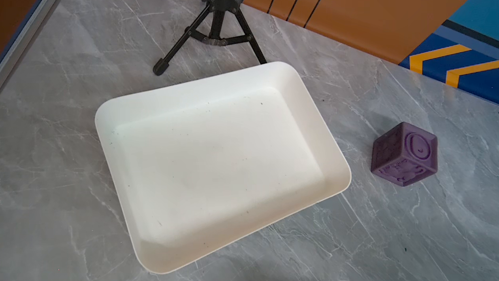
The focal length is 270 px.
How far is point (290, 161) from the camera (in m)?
0.367
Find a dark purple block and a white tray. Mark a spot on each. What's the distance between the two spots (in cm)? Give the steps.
Dark purple block: pixel (403, 160), depth ≈ 35.3 cm
White tray: pixel (224, 155), depth ≈ 34.8 cm
Offset across the image ≈ 23.8 cm
Depth offset = 35.3 − 34.8 = 0.5 cm
Total distance = √(offset across the image² + depth offset²) = √(23.8² + 0.5²) = 23.8 cm
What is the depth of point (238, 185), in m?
0.338
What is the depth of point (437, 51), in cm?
49.0
